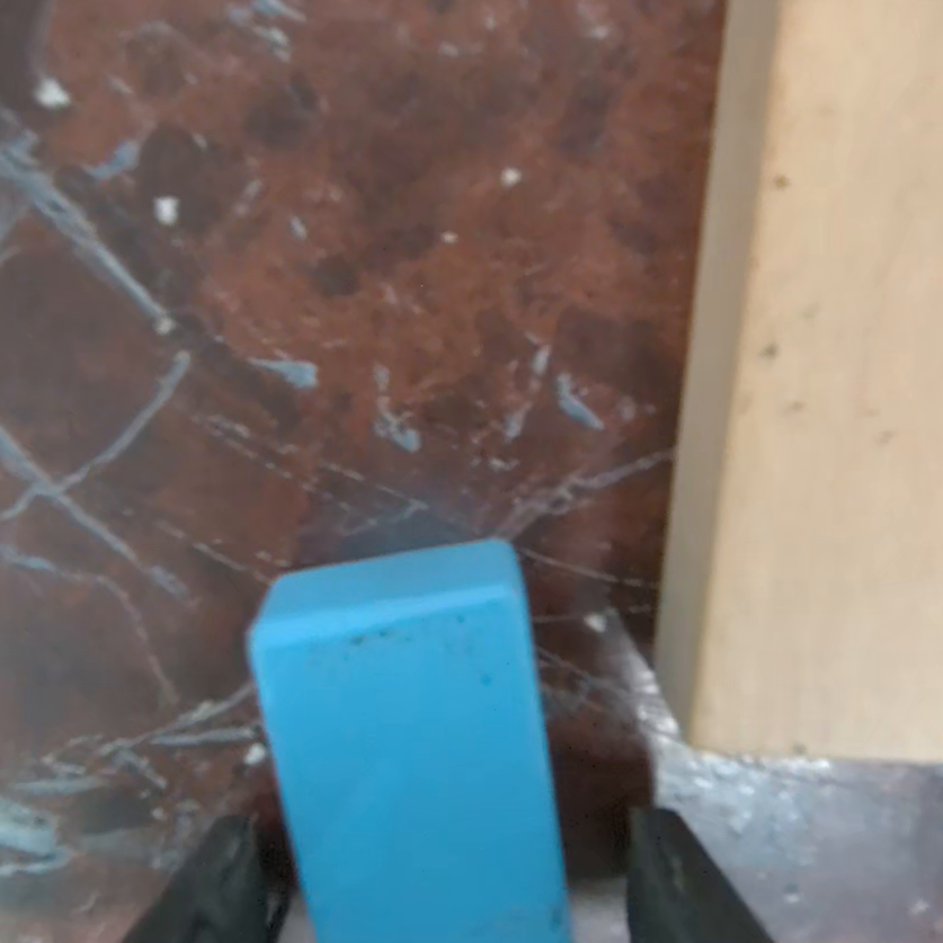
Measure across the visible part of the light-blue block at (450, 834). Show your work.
Real size ~ 2.9 cm
Edge pixels: (296, 860), (555, 817)
Size in pixels = sqrt((555 - 296)**2 + (860 - 817)**2) = 263 px
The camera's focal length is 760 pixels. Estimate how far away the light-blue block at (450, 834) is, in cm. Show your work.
Depth = focal length * real size / size in pixels = 760 * 2.9 / 263 = 8.4 cm
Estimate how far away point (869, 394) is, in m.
0.072
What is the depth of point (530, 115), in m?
0.081
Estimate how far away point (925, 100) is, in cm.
6.7
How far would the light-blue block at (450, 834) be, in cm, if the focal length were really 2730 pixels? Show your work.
Depth = focal length * real size / size in pixels = 2730 * 2.9 / 263 = 30.1 cm
